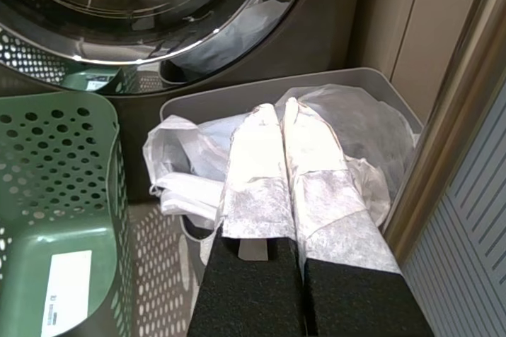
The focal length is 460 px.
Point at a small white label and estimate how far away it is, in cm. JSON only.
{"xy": [69, 265], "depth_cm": 81.4}
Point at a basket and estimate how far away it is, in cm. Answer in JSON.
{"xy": [6, 237], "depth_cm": 80.3}
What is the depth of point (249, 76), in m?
0.708
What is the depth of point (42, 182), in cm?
78.7
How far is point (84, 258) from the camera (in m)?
0.823
